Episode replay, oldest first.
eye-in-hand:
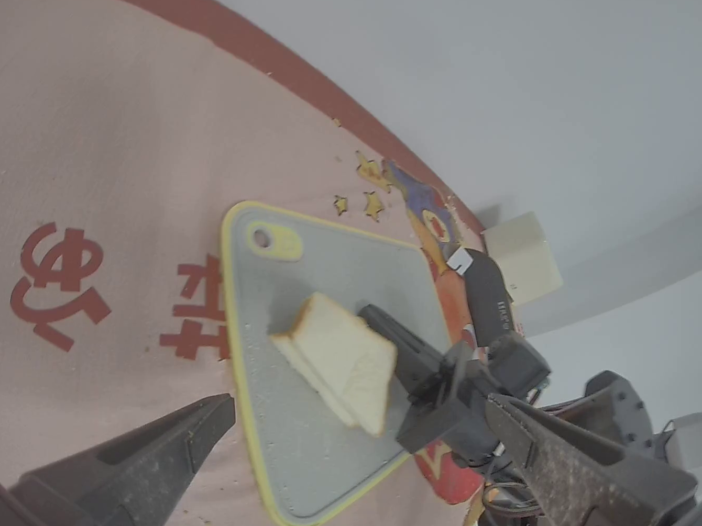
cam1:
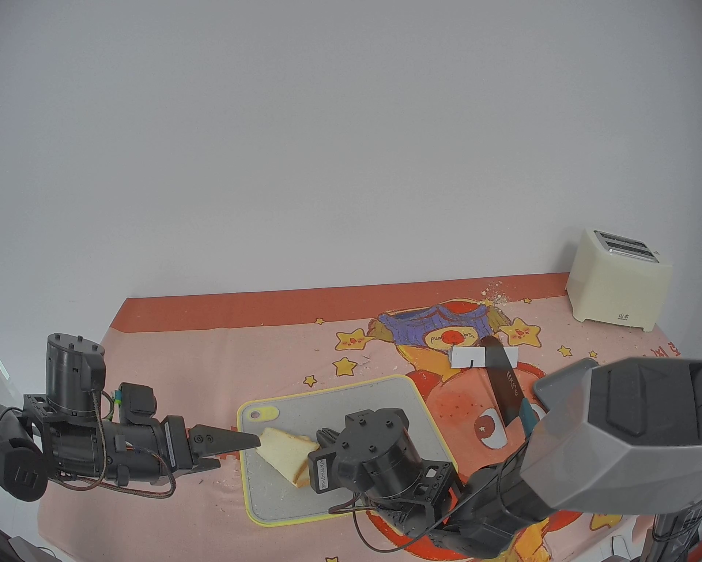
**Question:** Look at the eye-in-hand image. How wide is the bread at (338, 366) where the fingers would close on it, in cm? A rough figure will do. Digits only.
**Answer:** 5

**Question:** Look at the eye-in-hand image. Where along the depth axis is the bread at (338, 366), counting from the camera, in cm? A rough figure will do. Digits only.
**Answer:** 15

